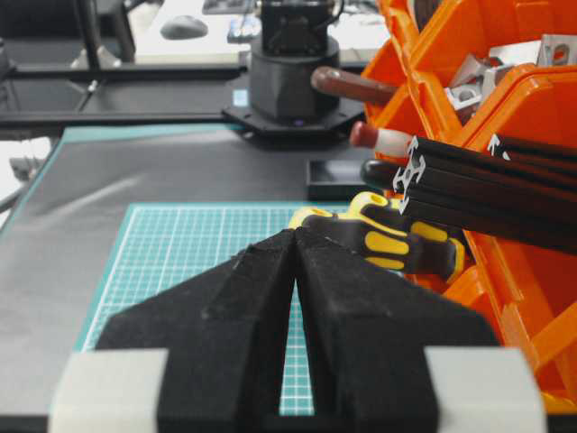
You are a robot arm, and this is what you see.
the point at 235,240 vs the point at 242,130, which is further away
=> The point at 242,130 is the farther one.
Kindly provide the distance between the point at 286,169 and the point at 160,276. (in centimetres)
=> About 19.6 centimetres, straight-line.
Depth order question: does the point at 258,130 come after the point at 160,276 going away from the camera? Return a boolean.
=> true
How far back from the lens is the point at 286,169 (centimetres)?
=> Roughly 63.0 centimetres.
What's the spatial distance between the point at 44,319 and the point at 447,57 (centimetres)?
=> Roughly 36.0 centimetres in a straight line.
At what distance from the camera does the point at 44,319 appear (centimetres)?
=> Around 46.7 centimetres.
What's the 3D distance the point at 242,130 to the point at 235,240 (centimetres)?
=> Somewhere around 19.6 centimetres.
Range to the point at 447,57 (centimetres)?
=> Its depth is about 30.7 centimetres.
